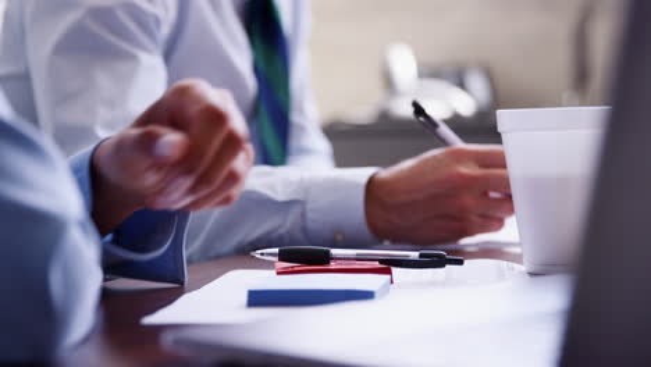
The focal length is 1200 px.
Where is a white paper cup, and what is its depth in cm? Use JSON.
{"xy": [551, 178], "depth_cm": 72.9}
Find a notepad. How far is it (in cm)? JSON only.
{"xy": [316, 289], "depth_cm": 64.2}
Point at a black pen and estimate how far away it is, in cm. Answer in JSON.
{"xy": [356, 255], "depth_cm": 76.8}
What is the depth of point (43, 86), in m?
0.98
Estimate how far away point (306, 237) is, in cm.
98.2
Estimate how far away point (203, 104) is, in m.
0.64
